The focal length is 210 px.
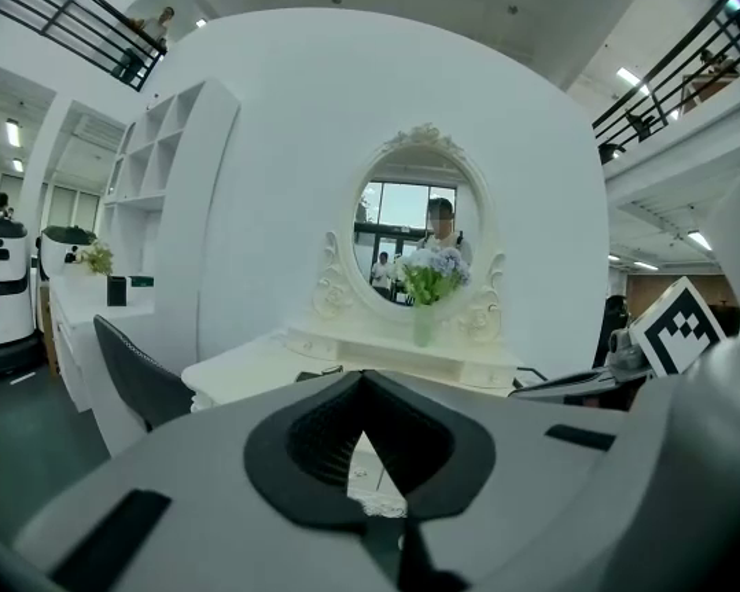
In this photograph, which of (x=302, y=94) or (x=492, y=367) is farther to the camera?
(x=302, y=94)

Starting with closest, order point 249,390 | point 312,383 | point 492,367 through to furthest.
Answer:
point 312,383
point 249,390
point 492,367

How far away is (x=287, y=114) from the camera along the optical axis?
709mm

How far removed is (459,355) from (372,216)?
0.546 meters

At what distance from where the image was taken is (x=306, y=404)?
76mm

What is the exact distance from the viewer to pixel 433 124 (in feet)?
2.044

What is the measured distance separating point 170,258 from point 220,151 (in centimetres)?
59.0

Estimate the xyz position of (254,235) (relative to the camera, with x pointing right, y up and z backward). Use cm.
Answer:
(-49.6, 25.5, -79.0)

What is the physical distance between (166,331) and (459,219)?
1307 mm

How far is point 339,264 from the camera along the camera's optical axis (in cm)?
70.6

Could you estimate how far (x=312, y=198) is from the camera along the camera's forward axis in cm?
73.3

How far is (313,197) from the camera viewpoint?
732 millimetres

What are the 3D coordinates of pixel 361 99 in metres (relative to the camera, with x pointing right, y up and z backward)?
(-0.021, 0.820, -0.651)

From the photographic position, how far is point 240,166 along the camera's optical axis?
76.9cm

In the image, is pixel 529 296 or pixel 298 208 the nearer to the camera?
pixel 529 296

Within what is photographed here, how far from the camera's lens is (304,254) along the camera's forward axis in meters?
0.765

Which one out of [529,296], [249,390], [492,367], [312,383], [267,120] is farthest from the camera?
[267,120]

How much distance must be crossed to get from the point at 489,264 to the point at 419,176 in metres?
0.399

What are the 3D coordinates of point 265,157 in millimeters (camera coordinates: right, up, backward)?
(-468, 623, -747)

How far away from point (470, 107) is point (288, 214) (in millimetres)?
862

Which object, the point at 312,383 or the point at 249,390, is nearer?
the point at 312,383

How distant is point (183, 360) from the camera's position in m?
0.798

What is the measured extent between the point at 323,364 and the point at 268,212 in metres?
0.651
